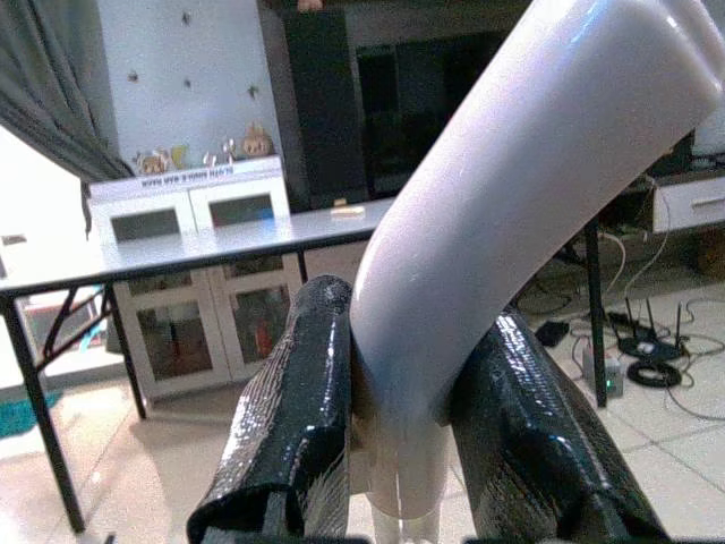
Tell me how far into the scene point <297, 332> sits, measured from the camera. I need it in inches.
2.8
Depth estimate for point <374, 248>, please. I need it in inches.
2.9
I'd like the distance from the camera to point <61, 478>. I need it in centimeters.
110.7
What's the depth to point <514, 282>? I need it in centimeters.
6.5
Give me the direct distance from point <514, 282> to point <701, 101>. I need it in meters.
0.036
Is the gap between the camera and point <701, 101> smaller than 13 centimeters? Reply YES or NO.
YES
